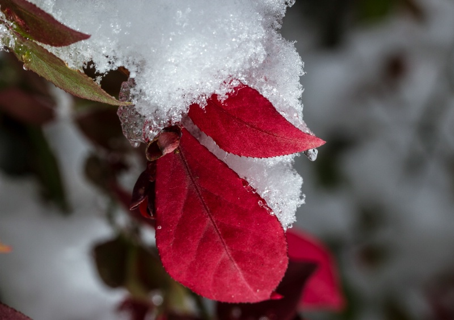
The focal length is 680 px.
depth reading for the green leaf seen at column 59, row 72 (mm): 157
